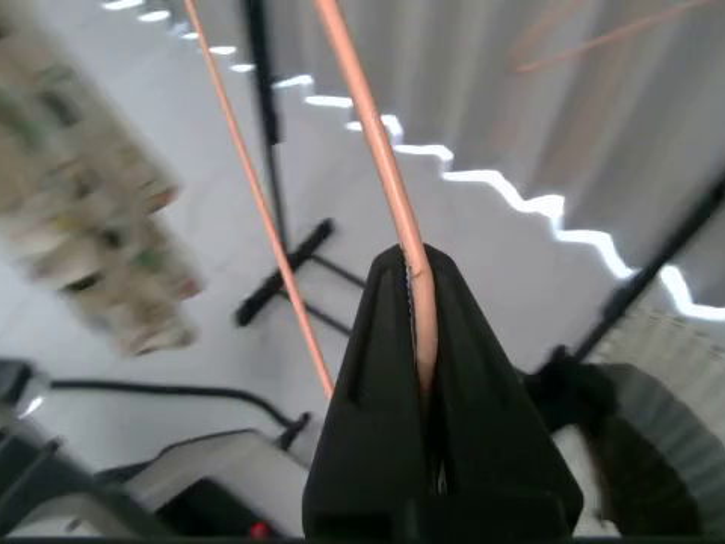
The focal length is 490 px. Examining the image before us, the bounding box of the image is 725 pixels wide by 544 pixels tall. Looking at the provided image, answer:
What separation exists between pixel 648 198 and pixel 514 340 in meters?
0.514

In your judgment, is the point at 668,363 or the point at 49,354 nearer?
the point at 668,363

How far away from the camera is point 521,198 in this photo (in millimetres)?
1502

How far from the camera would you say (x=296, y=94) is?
1.722 metres

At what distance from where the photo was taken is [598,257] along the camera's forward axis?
1.400 m

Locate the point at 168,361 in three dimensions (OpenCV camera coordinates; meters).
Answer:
(-0.469, 0.217, 1.183)

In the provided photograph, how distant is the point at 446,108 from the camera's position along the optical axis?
57.53 inches

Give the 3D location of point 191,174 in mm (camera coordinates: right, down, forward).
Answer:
(-536, -307, 1531)

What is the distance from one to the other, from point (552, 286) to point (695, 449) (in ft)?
1.868

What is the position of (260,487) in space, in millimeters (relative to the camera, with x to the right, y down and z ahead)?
(-169, 357, 808)

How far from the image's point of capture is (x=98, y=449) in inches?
41.76

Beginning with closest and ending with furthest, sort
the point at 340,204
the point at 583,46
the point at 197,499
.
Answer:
the point at 197,499
the point at 583,46
the point at 340,204

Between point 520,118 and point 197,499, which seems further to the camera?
point 520,118

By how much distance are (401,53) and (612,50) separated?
0.590 m

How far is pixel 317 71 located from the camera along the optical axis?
168.7 centimetres

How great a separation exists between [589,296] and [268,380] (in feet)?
2.918

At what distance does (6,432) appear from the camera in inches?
15.53

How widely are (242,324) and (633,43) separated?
3.608 ft

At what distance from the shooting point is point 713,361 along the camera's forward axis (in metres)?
0.769

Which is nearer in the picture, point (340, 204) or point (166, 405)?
point (166, 405)

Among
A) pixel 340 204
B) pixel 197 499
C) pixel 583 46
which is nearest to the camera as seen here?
pixel 197 499

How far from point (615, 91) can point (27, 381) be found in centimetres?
151.6

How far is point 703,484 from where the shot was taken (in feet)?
2.845
